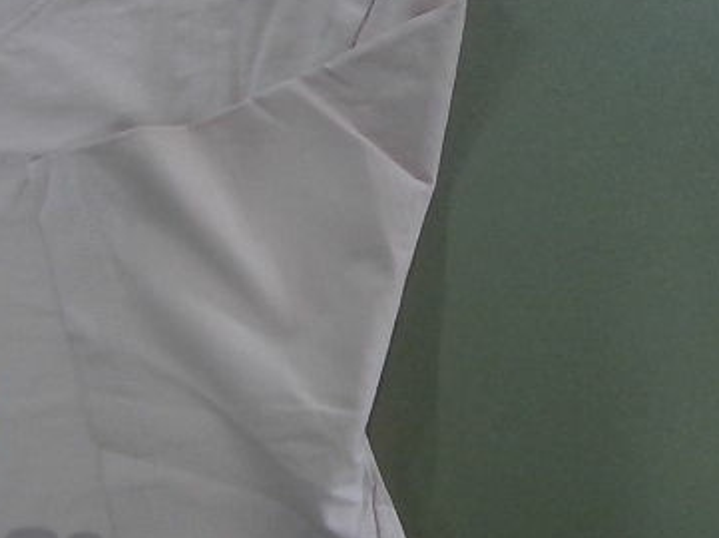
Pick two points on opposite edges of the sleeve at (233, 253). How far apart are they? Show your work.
Actual span: about 13.8 cm
Edge pixels: (38, 218), (403, 284)
Apparent span = sqrt((403 - 38)^2 + (284 - 218)^2) = 371 px
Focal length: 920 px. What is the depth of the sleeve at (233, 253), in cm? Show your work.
Distance = focal length * actual span / apparent span = 920 * 13.8 / 371 = 34.2 cm
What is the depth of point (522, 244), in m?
0.30
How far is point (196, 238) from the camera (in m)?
0.33
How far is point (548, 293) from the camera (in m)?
0.30
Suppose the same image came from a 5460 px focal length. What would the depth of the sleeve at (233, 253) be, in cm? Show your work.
Distance = focal length * actual span / apparent span = 5460 * 13.8 / 371 = 203.1 cm
